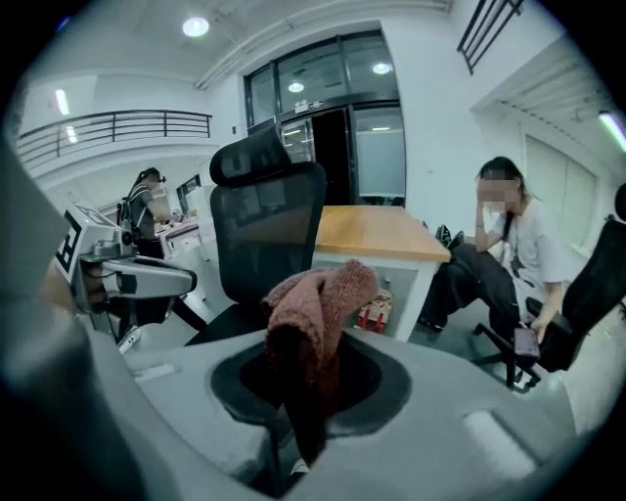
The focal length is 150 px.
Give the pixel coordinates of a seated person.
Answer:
(499, 265)

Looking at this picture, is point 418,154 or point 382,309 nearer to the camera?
point 382,309

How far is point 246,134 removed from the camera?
2.902 meters

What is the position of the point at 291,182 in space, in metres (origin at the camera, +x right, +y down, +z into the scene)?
(-0.065, -0.209, 0.407)

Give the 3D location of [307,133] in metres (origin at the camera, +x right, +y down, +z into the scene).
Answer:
(-0.135, -2.460, 2.546)

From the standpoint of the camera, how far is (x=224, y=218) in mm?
533

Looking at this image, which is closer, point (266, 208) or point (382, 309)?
point (266, 208)

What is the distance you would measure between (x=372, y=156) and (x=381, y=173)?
0.370 meters

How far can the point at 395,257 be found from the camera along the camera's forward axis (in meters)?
0.383

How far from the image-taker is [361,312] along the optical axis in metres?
0.942

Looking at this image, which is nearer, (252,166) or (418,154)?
(252,166)

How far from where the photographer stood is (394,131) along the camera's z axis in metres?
1.976

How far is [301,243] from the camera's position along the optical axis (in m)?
0.436

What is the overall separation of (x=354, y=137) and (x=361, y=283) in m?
3.142

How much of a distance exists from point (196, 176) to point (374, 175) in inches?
222.92

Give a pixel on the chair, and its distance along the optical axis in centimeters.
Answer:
(269, 226), 46.7 centimeters

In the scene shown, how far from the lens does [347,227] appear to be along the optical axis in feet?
1.992

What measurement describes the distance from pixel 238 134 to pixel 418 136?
3.756 meters

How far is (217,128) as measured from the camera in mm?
2868
